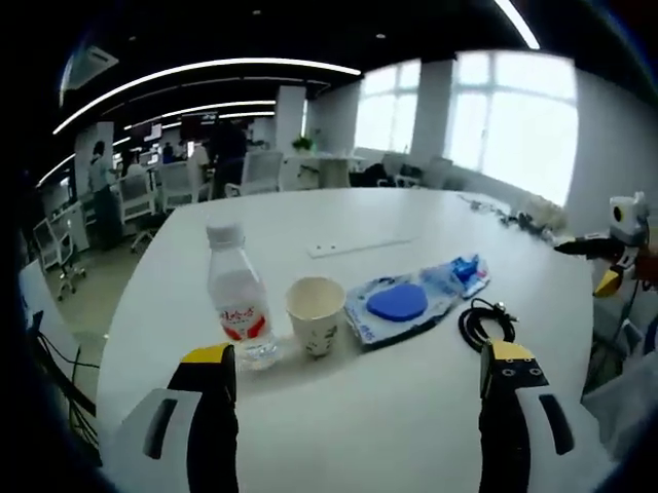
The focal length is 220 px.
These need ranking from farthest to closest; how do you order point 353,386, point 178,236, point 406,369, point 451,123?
point 451,123 → point 178,236 → point 406,369 → point 353,386

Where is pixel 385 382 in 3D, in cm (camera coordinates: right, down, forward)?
(4.0, 15.2, 22.3)

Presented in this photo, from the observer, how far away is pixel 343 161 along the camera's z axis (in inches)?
123.58

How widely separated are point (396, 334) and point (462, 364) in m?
0.106

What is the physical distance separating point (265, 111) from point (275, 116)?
0.452 metres

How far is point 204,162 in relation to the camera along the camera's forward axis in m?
1.986

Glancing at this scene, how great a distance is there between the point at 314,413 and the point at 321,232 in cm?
45.6

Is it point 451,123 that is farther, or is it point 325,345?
point 451,123

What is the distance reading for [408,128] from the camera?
3023 millimetres

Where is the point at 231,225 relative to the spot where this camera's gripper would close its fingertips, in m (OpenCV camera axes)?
(-0.088, -0.072, 0.024)

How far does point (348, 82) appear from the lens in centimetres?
401.0

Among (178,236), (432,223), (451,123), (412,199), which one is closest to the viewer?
(178,236)

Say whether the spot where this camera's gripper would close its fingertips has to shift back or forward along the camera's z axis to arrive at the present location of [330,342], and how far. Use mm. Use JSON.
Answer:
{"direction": "forward", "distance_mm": 119}

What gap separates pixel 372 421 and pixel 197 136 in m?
3.395

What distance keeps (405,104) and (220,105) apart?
178.65 inches

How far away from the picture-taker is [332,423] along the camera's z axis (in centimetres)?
17.3

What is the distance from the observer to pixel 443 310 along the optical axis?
31.8 cm

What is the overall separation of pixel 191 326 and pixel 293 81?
19.307ft

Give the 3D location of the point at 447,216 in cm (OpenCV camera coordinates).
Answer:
(41.0, -15.8, 85.4)

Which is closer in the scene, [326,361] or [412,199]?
[326,361]

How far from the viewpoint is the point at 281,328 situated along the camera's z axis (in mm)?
284

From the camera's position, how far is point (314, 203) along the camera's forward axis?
0.805m

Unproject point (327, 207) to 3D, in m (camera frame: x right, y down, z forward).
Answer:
(-0.084, -0.163, 0.771)

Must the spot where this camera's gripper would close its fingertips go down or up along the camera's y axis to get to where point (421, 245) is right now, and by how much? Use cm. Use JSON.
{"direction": "up", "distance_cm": 7.0}

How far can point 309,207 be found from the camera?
76.2 centimetres

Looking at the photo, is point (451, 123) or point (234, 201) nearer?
point (234, 201)

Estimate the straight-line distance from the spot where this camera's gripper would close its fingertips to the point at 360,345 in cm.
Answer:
16.6
